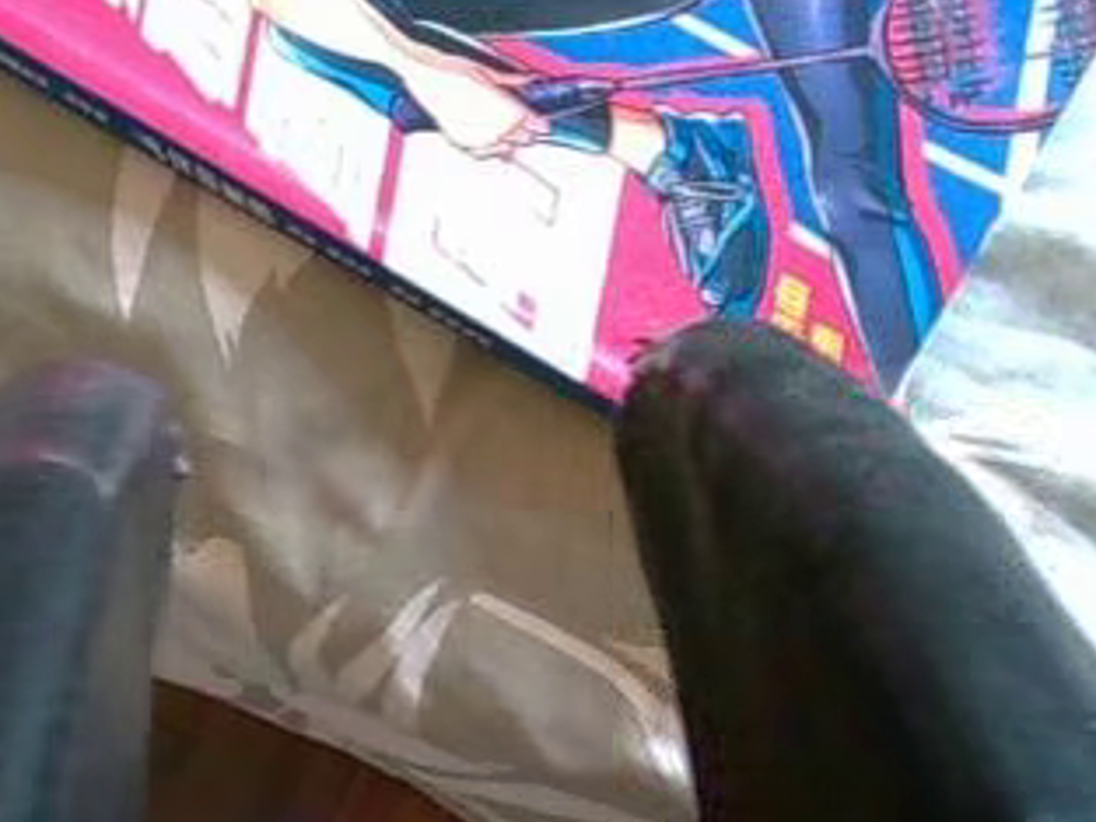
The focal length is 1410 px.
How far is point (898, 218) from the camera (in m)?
0.261
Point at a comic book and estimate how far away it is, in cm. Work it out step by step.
Position in the image: (611, 40)
Edge pixels: (1, 64), (1087, 64)
Span in pixels = 1087 - 1 = 1086 px
Actual span ≈ 20.5 cm
Distance = focal length × actual span / span in pixels = 1410 × 20.5 / 1086 = 26.6 cm
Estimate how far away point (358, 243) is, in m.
0.265
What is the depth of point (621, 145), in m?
0.264
